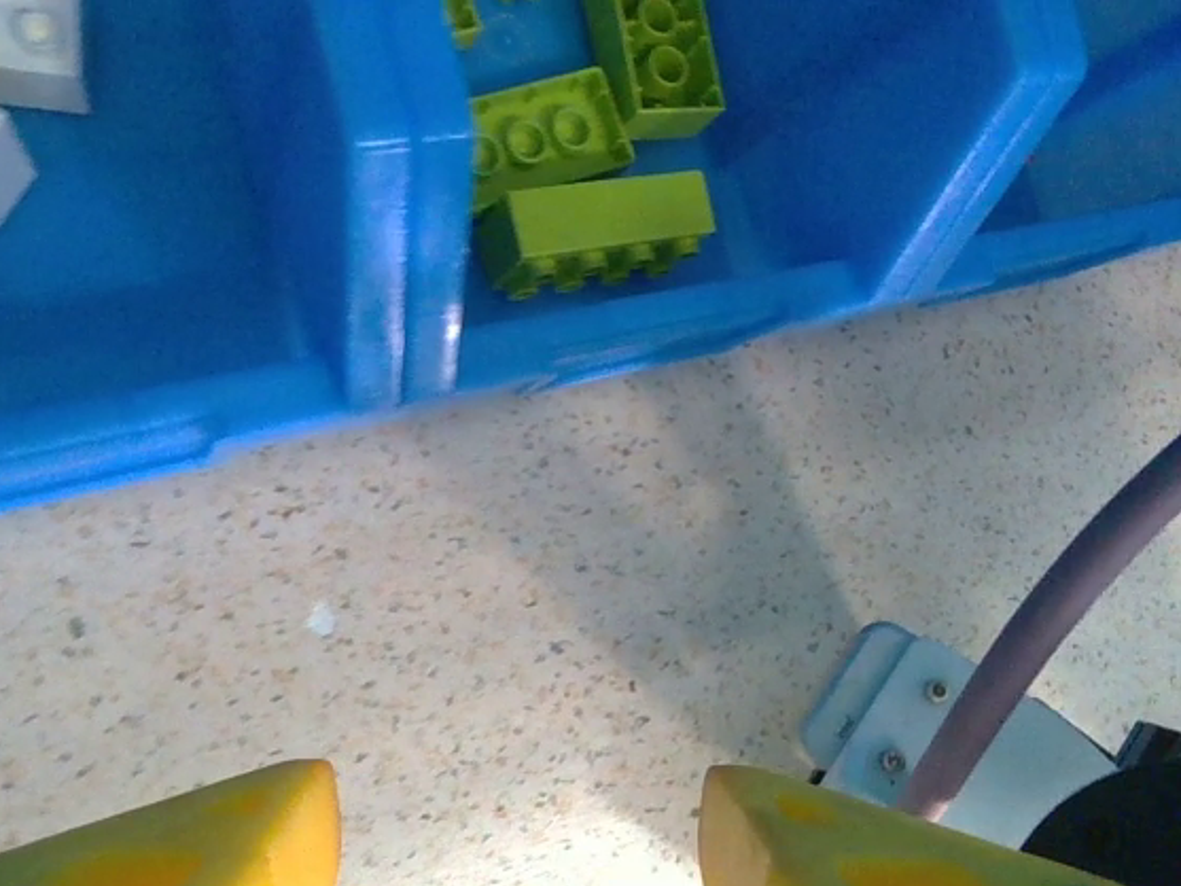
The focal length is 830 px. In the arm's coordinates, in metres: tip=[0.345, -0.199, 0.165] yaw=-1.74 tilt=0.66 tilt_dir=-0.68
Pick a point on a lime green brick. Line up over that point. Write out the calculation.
Lime green brick: pixel (552, 130)
Where the gripper would land: (331, 671)
Offset right in the picture: about 0.060 m
Offset up in the picture: about 0.163 m
Picture right, in the arm's axes = (cos(yaw), sin(yaw)) = (cos(-1.74), sin(-1.74)) = (-0.168, -0.986)
Picture up, in the arm's axes = (-sin(yaw), cos(yaw)) = (0.986, -0.168)
Move = offset right * picture right + offset up * picture up = 0.060 * (-0.168, -0.986) + 0.163 * (0.986, -0.168) = (0.151, -0.087) m
Target = tip + move = (0.345, -0.199) + (0.151, -0.087) = (0.496, -0.286) m
Length of the move = sqrt(0.151^2 + (-0.087)^2) = 0.174 m
Already lined up (within 0.02 m)? 0.174 >= 0.02, so no
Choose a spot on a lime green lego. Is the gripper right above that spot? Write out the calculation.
Lime green lego: pixel (560, 236)
Where the gripper would land: (331, 671)
Offset right in the picture: about 0.055 m
Offset up in the picture: about 0.121 m
Picture right, in the arm's axes = (cos(yaw), sin(yaw)) = (cos(-1.74), sin(-1.74)) = (-0.168, -0.986)
Picture up, in the arm's axes = (-sin(yaw), cos(yaw)) = (0.986, -0.168)
Move = offset right * picture right + offset up * picture up = 0.055 * (-0.168, -0.986) + 0.121 * (0.986, -0.168) = (0.110, -0.075) m
Target = tip + move = (0.345, -0.199) + (0.110, -0.075) = (0.455, -0.274) m
Length of the move = sqrt(0.110^2 + (-0.075)^2) = 0.133 m
Lined up (within 0.02 m)? 0.133 >= 0.02, so no
